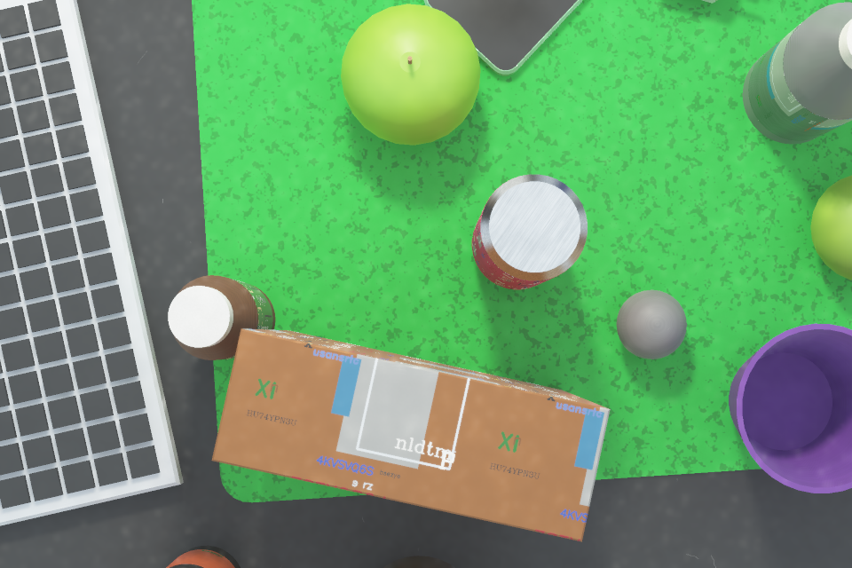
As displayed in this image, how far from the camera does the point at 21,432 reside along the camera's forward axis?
2.588 feet

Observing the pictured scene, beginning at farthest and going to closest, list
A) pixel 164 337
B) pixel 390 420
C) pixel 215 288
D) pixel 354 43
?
1. pixel 164 337
2. pixel 354 43
3. pixel 215 288
4. pixel 390 420

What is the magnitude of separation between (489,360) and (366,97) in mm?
172

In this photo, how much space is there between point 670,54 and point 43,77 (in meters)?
0.367

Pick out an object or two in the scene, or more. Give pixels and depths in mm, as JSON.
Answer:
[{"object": "can", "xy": [529, 232], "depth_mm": 675}, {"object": "ball", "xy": [651, 324], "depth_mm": 768}]

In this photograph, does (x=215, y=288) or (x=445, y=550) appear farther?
(x=445, y=550)

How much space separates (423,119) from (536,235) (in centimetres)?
11.5

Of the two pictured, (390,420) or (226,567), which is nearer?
(390,420)

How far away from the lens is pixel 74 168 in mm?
795

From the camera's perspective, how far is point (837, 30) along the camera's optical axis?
0.679 meters

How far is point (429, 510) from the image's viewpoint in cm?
80.4

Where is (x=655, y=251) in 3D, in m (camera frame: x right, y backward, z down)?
(0.135, -0.809, -0.019)

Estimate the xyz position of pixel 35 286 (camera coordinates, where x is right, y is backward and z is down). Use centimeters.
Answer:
(-22.5, -79.2, 0.1)

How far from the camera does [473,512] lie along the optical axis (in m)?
0.592

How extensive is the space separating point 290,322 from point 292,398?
8.51 inches

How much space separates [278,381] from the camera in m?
0.594

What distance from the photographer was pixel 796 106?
728 millimetres

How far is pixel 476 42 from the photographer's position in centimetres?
80.5
